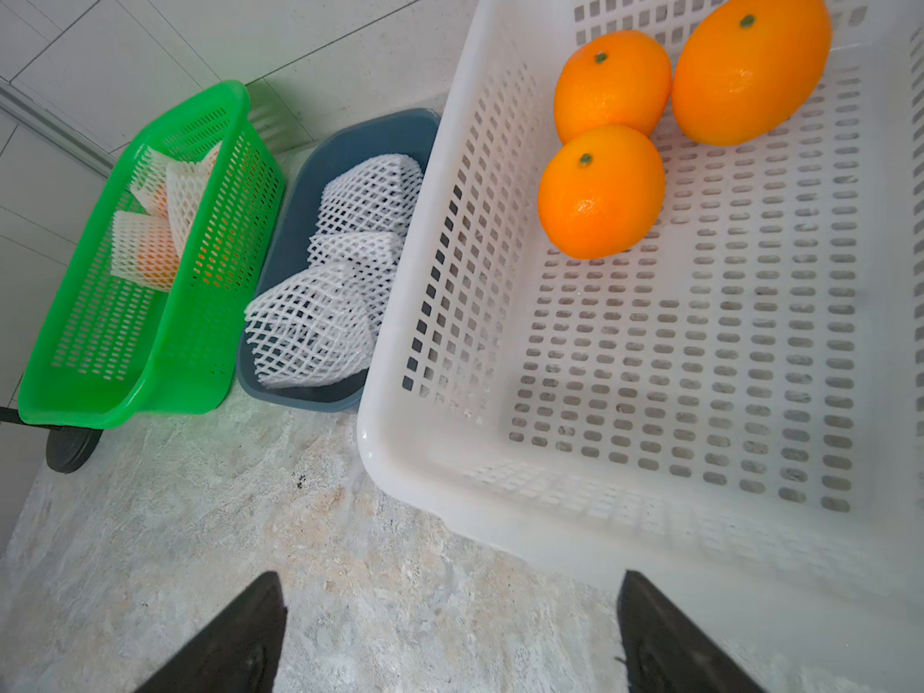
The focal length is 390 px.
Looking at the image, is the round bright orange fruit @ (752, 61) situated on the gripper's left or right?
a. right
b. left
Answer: a. right
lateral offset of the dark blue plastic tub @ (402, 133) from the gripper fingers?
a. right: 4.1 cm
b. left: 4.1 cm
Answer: b. left: 4.1 cm
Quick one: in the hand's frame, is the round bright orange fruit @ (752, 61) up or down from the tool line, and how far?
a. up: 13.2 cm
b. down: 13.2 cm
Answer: a. up: 13.2 cm
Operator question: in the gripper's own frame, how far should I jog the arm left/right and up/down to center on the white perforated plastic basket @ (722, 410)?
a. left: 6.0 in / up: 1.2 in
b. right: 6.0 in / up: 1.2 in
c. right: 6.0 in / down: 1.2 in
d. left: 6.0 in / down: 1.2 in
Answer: c. right: 6.0 in / down: 1.2 in
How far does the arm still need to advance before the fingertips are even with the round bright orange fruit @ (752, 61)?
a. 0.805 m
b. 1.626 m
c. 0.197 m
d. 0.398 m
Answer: c. 0.197 m
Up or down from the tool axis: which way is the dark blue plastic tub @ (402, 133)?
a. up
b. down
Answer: a. up
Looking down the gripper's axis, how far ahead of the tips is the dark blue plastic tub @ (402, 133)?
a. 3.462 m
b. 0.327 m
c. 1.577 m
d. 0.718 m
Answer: b. 0.327 m
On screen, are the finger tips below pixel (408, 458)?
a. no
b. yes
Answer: b. yes
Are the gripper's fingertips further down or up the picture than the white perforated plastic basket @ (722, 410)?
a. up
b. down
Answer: b. down
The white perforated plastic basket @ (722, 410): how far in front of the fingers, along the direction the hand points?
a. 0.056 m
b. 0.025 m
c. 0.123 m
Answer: c. 0.123 m
